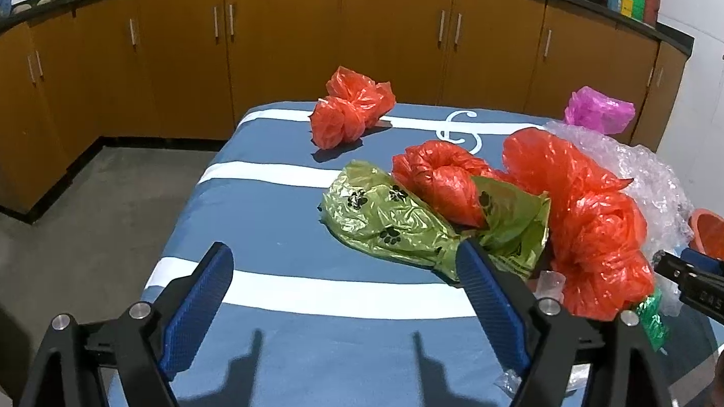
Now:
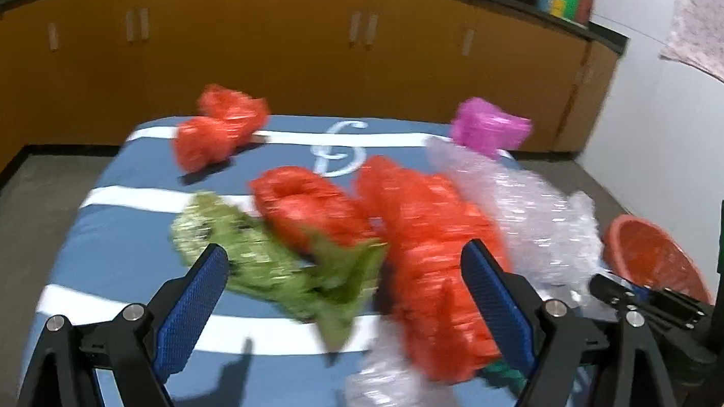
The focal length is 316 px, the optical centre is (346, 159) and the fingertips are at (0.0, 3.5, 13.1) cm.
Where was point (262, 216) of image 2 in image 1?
[413, 186]
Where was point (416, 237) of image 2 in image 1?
[581, 190]
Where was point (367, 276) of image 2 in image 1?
[544, 226]
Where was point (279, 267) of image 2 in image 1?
[440, 231]
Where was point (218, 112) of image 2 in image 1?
[349, 93]
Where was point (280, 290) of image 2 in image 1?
[443, 254]
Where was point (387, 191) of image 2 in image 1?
[544, 155]
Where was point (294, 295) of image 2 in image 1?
[453, 259]
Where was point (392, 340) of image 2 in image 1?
[555, 291]
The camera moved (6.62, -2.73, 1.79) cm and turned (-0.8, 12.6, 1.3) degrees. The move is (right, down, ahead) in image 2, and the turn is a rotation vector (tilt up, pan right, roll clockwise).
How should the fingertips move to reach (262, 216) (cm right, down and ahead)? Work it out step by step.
Match in image 1: (413, 186)
Lens distortion: small
Corrected for the turn = (413, 186) rotated by (0.8, -12.6, -1.3) degrees = (343, 180)
Disparity in x = 343 - 262 = 81 px
Pixels from centre = 343 - 346 = -3 px
Depth = (focal length * move right - pixels from centre * move ahead) / disparity = (316 * 6.62 - (-3) * 1.79) / 81 = (2091.92 - (-5.37)) / 81 = 2097.29 / 81 = 25.9 cm
Right of the camera: about -7.1 cm
Down from the camera: about 4.9 cm
Offset = (right, down, depth) - fingertips = (-7.1, 4.9, 25.9) - (0.0, 3.5, 13.1) = (-7.1, 1.4, 12.8) cm
Is that point where the fingertips would close? no
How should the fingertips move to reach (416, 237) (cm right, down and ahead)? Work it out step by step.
Match in image 1: (581, 190)
Lens distortion: too large to triangulate
Estimated depth: about 15.6 cm
Right of the camera: about 3.6 cm
Down from the camera: about 4.0 cm
Offset = (right, down, depth) - fingertips = (3.6, 4.0, 15.6) - (0.0, 3.5, 13.1) = (3.6, 0.5, 2.5) cm
Is that point where the fingertips would close? no
